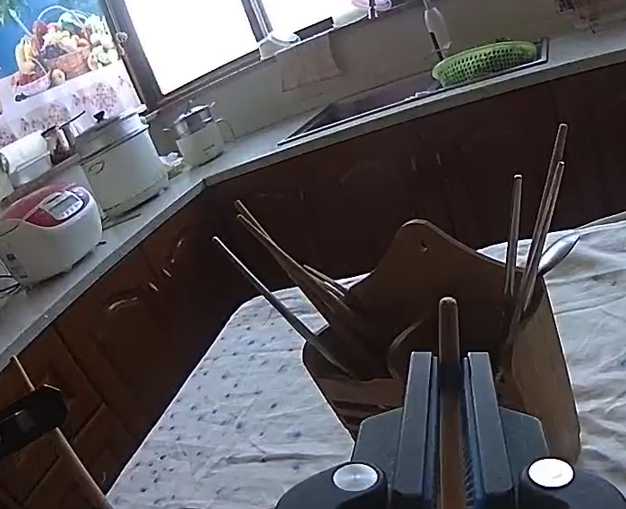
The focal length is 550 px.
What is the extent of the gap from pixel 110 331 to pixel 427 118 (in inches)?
37.58

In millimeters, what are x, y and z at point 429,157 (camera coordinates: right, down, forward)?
(295, -249, 1378)

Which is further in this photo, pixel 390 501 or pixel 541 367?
pixel 541 367

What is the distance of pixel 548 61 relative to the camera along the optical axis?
1193 mm

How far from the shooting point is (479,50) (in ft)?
4.261

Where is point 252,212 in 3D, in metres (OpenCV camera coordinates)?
(-0.186, -0.125, 1.688)

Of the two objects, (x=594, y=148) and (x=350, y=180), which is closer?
(x=594, y=148)

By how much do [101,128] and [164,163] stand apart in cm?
27.0

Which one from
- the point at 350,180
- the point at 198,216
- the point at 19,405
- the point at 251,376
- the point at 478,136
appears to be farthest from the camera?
the point at 198,216

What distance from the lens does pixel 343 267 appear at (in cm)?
165.9

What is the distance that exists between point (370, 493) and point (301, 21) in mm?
2233

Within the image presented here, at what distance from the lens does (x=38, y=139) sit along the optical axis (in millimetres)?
1813

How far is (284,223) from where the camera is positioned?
1.664 metres

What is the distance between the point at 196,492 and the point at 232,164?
52.06 inches

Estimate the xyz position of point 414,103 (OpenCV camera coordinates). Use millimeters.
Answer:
(248, -381, 1342)

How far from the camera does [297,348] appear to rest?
638 mm

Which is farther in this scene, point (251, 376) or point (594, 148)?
point (594, 148)

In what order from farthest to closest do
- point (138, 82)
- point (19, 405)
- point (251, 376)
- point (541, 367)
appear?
1. point (138, 82)
2. point (251, 376)
3. point (541, 367)
4. point (19, 405)

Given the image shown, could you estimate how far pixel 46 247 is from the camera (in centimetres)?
129.8

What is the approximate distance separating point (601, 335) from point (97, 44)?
2.418 meters

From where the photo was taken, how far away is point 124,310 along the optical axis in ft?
4.475

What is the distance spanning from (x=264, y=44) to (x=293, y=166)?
77.5 cm

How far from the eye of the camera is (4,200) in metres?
1.643
